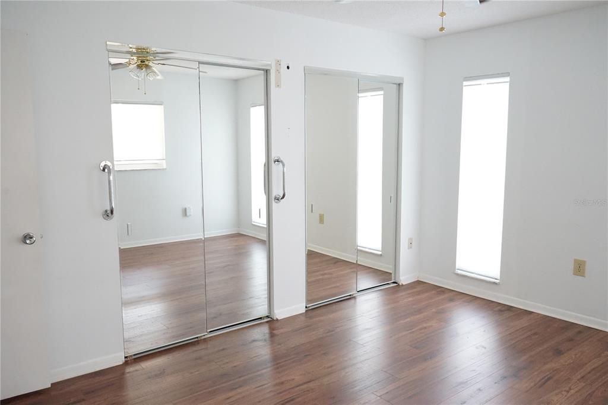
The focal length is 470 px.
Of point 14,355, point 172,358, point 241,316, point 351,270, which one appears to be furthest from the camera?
point 351,270

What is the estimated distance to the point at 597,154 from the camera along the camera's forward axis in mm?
3471

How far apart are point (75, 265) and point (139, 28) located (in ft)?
4.93

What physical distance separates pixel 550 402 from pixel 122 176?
2.82m

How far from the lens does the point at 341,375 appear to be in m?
2.84

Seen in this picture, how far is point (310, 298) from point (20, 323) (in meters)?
2.18

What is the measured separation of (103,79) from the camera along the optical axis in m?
2.81

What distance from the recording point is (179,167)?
3252 mm

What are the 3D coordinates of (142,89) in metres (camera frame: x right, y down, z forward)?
(-1.04, -0.73, 3.00)

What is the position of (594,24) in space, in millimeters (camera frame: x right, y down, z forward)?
(2129, -1307, 3428)

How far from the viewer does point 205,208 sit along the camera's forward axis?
3.38 meters

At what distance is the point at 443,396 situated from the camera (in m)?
2.61

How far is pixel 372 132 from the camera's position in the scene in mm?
4328

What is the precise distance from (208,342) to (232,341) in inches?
6.7

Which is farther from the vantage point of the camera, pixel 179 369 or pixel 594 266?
pixel 594 266

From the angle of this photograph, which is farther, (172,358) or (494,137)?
(494,137)

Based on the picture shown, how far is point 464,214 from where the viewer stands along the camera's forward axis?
14.4 feet

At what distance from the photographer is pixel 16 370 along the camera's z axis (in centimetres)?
257

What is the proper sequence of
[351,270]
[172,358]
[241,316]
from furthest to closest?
[351,270]
[241,316]
[172,358]

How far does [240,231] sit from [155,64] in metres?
1.33

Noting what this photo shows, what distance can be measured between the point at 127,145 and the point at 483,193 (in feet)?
9.94

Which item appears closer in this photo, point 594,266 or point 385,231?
point 594,266

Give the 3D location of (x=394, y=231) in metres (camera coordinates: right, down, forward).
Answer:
(0.89, 0.28, 4.60)
